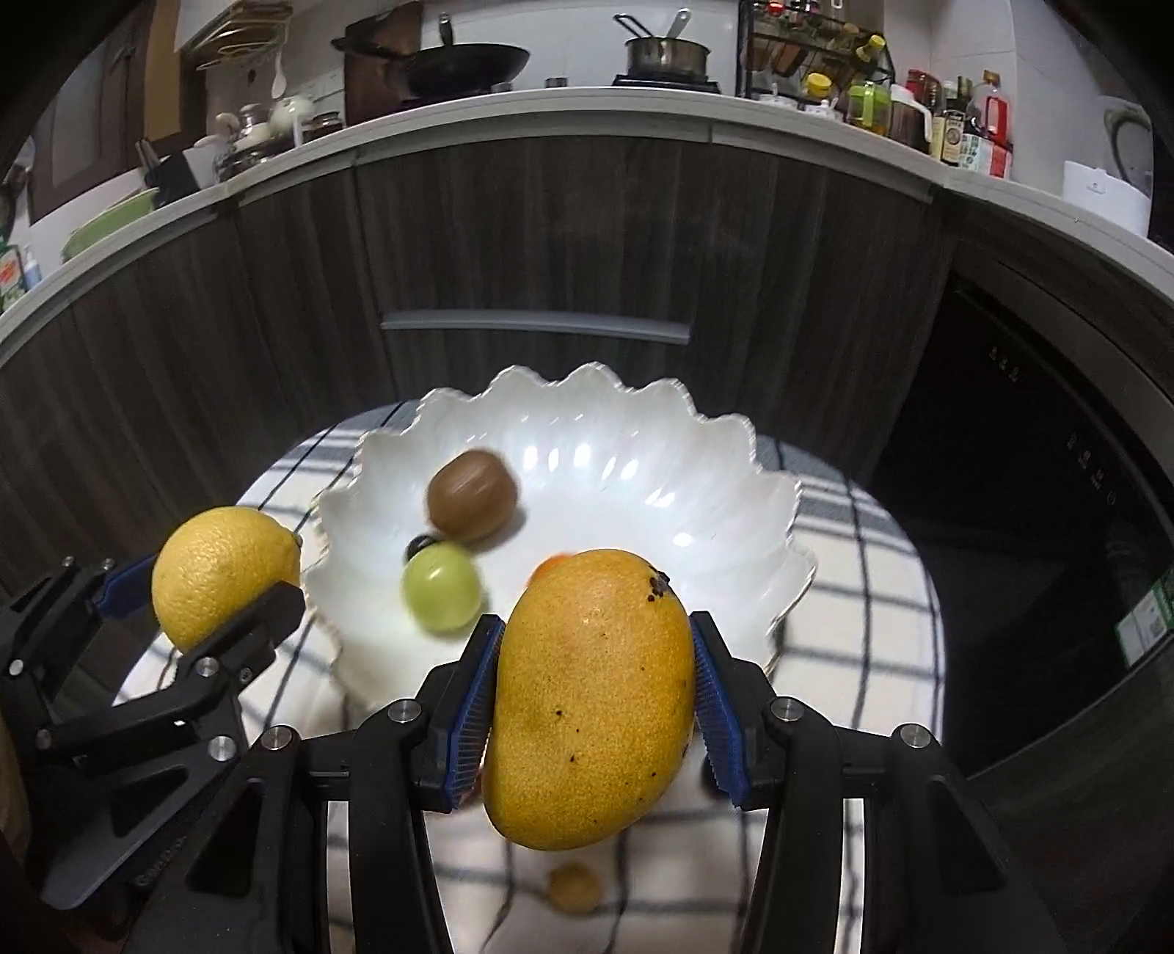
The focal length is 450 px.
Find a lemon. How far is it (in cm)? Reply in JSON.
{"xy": [219, 579], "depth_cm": 9.8}
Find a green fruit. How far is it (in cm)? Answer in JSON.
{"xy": [439, 599], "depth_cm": 23.1}
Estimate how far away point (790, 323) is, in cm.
64.6
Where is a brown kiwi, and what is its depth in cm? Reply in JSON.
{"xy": [473, 495], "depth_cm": 27.3}
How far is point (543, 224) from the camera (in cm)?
61.1
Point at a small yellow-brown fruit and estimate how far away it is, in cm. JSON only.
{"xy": [577, 887], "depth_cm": 14.4}
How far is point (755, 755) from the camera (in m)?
0.064
